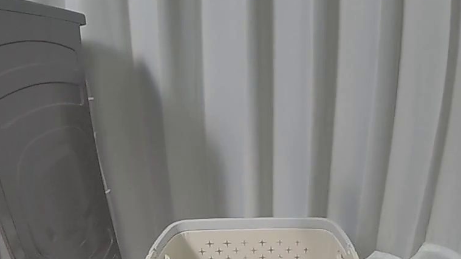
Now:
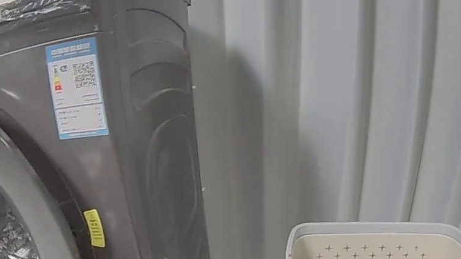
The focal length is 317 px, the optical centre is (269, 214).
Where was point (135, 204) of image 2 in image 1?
[2, 205]
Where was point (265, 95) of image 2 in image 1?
[164, 101]
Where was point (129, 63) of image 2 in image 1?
out of view
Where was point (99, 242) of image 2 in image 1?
out of view
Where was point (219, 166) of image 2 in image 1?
[132, 169]
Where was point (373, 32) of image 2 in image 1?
[270, 34]
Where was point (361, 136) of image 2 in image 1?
[262, 135]
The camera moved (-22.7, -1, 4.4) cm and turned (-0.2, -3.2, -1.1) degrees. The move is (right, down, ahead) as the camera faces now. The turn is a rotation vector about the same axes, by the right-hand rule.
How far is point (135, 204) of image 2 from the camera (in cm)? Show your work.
In image 1: (2, 205)
Lens distortion: too large to triangulate
Depth ≈ 38.9 cm
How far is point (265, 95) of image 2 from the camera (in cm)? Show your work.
In image 1: (164, 101)
Lens distortion: too large to triangulate
Depth ≈ 78.7 cm
